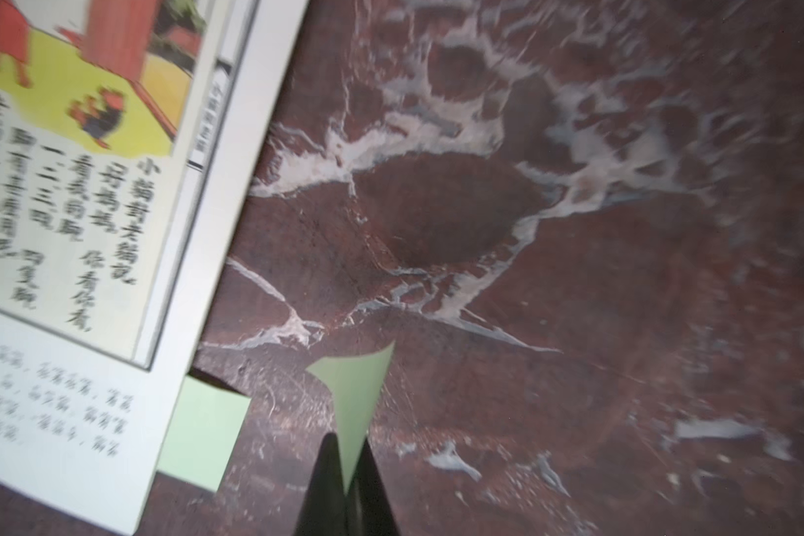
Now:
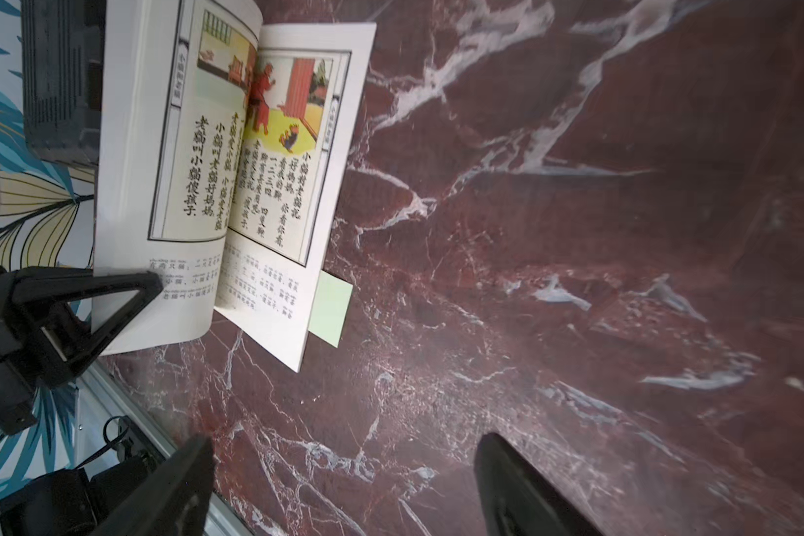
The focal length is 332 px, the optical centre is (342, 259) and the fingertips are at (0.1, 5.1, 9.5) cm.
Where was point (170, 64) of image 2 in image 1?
out of view
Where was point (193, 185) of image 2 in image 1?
out of view
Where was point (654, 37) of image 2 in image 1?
[587, 213]
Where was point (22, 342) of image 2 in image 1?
out of view
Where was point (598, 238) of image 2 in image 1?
[499, 409]
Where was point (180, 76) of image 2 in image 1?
out of view
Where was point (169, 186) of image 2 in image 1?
out of view
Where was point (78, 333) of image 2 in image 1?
out of view
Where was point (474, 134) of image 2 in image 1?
[386, 253]
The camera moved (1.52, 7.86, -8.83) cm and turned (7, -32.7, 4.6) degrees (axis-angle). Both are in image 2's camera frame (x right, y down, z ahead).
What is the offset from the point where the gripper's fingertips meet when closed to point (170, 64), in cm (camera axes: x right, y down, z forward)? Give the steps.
Same point in image 1: out of view, so can't triangulate
Estimated depth ≈ 22.0 cm
Right of the camera ≈ -11.5 cm
Down from the camera ≈ -12.1 cm
Offset = (right, down, depth) - fingertips = (-11.5, -12.1, 22.0) - (0.1, 5.1, 9.5) = (-11.6, -17.2, 12.5) cm
Between the fingers? no
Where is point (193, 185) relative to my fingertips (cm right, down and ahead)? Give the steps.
Same point in image 1: out of view, so can't triangulate
Estimated depth ≈ 25.4 cm
Right of the camera ≈ -11.4 cm
Down from the camera ≈ -5.3 cm
Offset = (right, down, depth) - fingertips = (-11.4, -5.3, 25.4) - (0.1, 5.1, 9.5) = (-11.5, -10.4, 15.9) cm
Between the fingers? no
